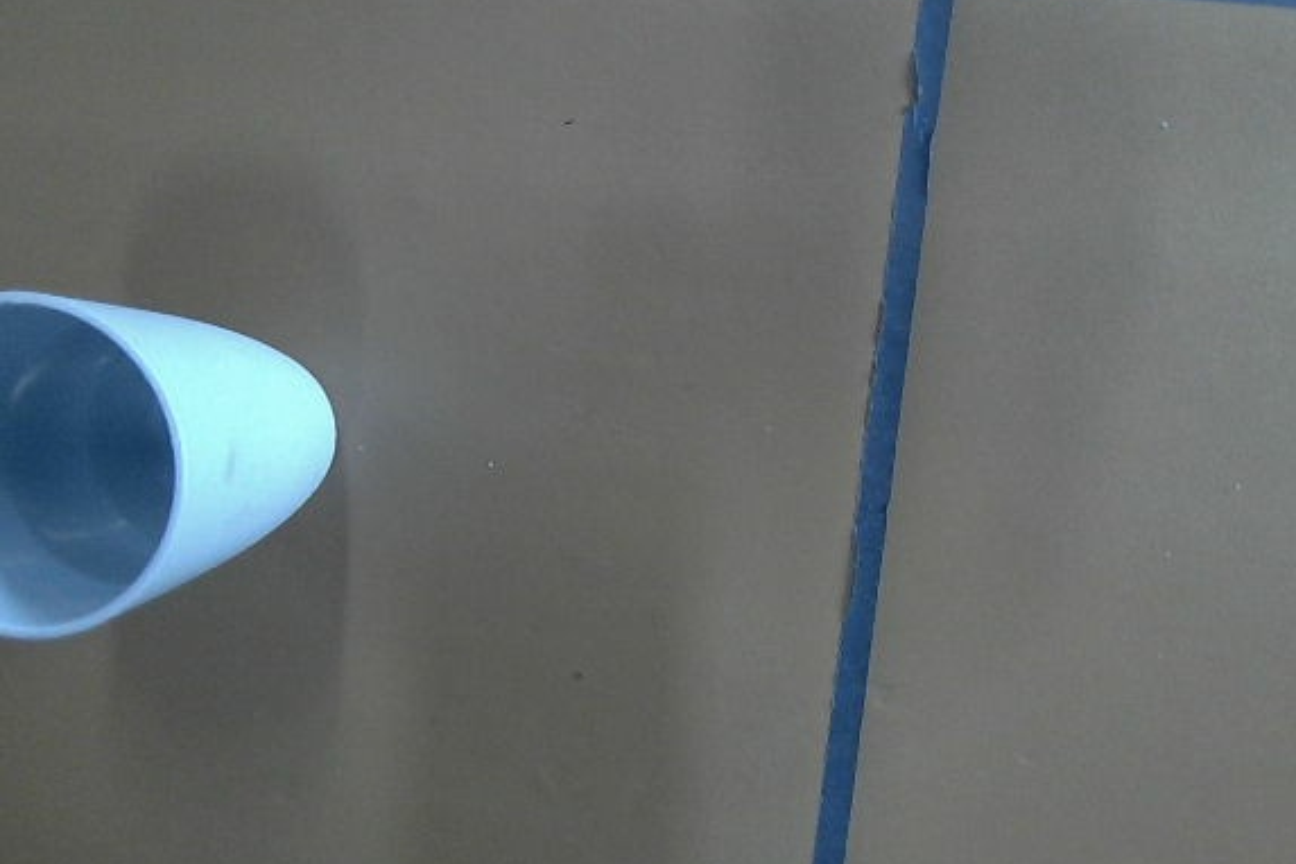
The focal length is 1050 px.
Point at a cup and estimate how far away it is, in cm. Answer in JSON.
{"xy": [107, 523], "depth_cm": 30.1}
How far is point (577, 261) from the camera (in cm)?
32.8
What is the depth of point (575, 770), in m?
0.34
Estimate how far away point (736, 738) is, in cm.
33.3
